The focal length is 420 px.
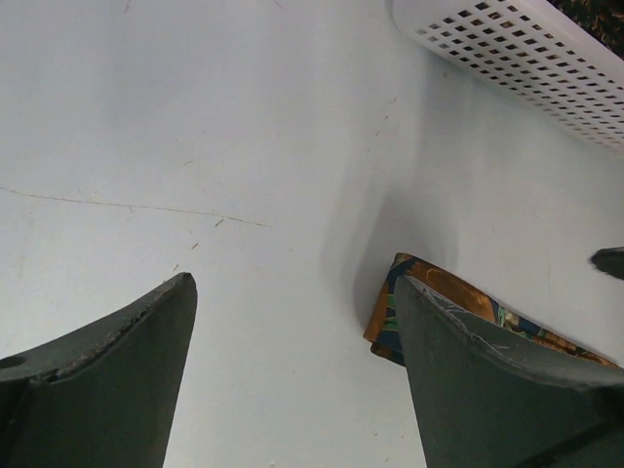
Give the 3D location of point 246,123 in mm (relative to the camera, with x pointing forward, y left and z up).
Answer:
(250, 40, 66)

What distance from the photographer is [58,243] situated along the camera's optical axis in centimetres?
20.1

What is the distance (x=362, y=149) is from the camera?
288 mm

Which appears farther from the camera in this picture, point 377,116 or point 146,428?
point 377,116

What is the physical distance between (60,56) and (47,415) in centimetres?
20.6

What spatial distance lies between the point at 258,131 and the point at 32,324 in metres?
0.16

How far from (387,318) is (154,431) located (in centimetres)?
16.6

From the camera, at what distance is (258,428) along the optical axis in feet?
0.79

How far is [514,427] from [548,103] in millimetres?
334

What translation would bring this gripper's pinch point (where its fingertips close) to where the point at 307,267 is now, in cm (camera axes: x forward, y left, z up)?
(11.4, -0.4, -0.3)

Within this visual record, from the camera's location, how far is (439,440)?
0.10m

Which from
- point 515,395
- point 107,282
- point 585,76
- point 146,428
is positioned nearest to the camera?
point 515,395

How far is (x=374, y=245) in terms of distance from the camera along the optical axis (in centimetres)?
28.7

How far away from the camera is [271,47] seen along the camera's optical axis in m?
0.26

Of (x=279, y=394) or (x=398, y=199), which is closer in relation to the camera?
(x=279, y=394)

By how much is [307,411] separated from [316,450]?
0.083ft

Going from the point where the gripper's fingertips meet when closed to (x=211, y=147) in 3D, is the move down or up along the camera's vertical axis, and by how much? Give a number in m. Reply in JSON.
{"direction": "up", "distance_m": 0.068}

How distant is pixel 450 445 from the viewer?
0.10 meters

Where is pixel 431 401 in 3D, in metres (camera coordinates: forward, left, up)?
(0.109, -0.031, -0.043)

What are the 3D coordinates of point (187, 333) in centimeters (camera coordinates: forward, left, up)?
(13.8, 4.1, -3.3)

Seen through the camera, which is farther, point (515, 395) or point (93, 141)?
point (93, 141)

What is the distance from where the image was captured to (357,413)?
273mm

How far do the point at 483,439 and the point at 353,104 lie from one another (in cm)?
24.3

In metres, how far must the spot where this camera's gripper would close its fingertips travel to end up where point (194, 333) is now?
0.10

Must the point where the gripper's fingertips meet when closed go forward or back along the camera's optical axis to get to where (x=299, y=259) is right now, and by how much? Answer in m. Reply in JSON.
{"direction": "forward", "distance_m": 0.111}

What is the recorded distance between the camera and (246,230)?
0.808 ft

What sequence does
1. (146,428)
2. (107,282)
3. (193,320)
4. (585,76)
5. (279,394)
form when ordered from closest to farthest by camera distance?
(146,428) → (193,320) → (107,282) → (279,394) → (585,76)
